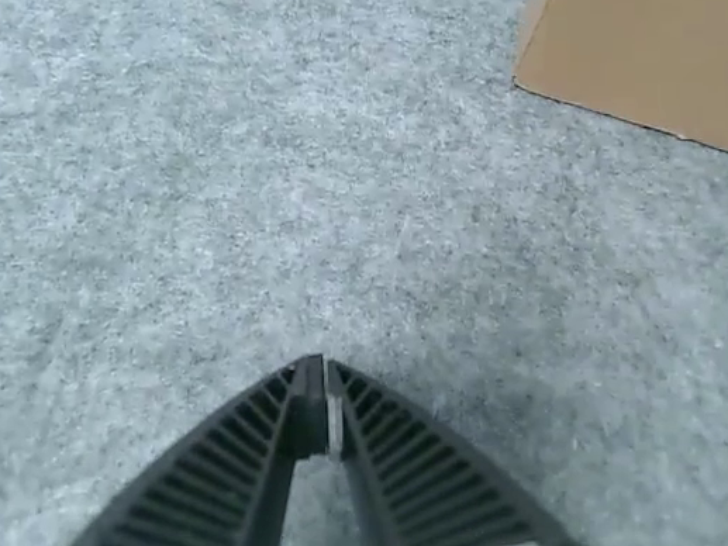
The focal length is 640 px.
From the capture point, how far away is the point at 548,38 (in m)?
0.205

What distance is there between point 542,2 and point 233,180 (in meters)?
0.113

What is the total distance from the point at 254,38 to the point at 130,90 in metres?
0.046

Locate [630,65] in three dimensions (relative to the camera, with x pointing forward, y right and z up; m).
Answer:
(0.206, 0.085, 0.067)

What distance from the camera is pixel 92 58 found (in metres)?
0.202

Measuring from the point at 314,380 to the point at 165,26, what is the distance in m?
0.146

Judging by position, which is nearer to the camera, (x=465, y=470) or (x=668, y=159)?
(x=465, y=470)

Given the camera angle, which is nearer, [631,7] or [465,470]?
[465,470]

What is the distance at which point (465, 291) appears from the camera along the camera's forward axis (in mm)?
189

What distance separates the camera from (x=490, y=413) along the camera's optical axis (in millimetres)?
176

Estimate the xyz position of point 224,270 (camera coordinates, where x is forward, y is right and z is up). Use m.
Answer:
(0.180, -0.039, 0.001)

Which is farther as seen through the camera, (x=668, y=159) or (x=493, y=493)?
(x=668, y=159)

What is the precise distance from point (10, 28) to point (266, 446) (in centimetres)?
17.4

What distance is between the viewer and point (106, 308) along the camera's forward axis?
0.558ft

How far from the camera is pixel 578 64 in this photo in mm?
212

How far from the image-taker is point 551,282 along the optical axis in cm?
19.5

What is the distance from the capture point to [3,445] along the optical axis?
153 millimetres

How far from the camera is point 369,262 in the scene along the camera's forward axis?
18.8 centimetres

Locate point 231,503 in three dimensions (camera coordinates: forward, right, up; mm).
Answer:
(91, -19, -32)

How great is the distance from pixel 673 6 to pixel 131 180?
0.559 feet

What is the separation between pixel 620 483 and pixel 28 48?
0.712 ft
